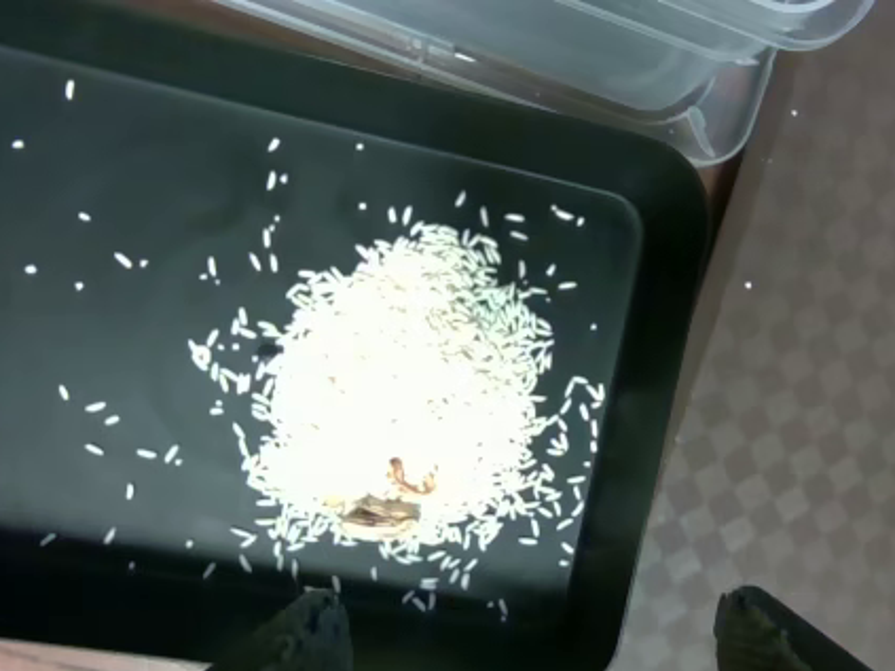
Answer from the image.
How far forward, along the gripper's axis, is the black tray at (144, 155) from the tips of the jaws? Roughly 16.6 cm
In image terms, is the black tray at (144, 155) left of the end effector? Yes
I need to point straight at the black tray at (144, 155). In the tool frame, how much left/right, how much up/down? Left: 12.7 cm and up: 4.0 cm
